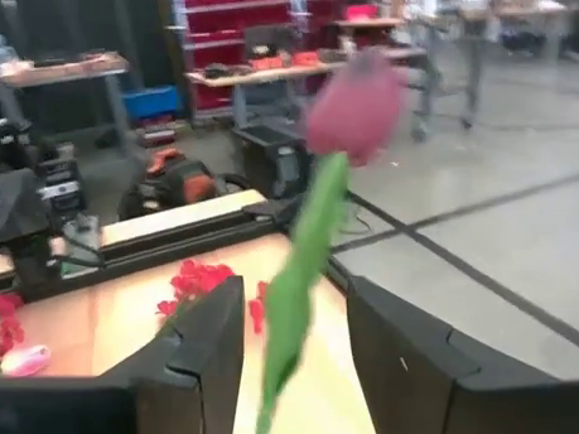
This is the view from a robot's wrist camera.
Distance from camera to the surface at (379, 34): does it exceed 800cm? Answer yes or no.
no
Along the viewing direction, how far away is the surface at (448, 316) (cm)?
~165.2cm
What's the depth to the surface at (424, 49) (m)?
~3.308m
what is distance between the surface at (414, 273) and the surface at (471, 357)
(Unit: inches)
~76.7in
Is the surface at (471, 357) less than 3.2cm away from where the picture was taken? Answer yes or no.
no
